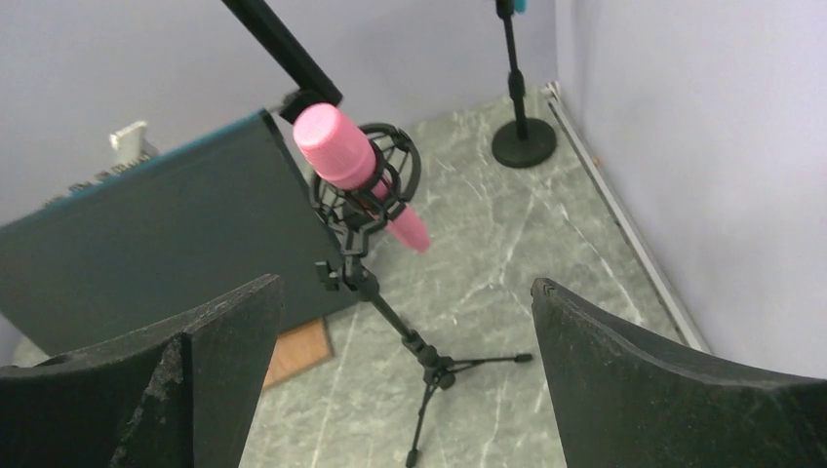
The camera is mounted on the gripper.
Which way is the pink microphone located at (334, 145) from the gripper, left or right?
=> Left
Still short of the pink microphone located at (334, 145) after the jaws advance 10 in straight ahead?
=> No
